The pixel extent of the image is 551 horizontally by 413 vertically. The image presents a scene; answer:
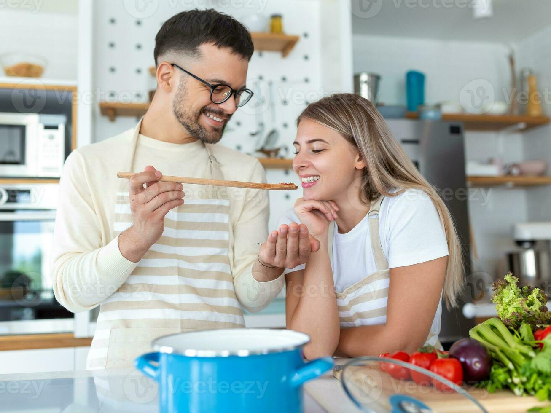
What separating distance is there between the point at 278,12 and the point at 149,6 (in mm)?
730

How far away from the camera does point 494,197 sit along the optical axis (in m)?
3.65

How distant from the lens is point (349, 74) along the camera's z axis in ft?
8.71

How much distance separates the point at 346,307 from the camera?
4.36ft

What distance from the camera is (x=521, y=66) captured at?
377 cm

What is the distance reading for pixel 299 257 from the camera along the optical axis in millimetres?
1165

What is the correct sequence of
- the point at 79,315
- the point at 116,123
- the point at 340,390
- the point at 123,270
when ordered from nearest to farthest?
1. the point at 340,390
2. the point at 123,270
3. the point at 79,315
4. the point at 116,123

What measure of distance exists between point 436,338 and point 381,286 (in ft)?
0.64

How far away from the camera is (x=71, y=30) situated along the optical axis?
116 inches

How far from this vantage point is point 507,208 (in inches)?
144

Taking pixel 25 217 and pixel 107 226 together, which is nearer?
pixel 107 226

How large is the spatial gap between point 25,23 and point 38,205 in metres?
1.19

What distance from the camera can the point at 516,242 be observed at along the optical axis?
328 centimetres

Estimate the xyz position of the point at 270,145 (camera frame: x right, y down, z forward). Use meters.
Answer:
(-0.03, -0.34, 2.85)

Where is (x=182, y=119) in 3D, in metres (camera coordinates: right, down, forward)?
(-0.26, -0.24, 1.43)

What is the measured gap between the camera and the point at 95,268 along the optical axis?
1187 millimetres

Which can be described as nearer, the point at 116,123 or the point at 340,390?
the point at 340,390

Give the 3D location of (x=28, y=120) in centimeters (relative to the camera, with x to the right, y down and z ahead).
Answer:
(-115, -40, 239)

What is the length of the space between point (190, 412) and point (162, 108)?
113 centimetres

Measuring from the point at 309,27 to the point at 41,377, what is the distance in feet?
8.53

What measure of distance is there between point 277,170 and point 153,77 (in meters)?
0.84

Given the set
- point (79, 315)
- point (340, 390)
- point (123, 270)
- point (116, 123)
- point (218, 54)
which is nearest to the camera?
point (340, 390)

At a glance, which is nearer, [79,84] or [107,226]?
[107,226]
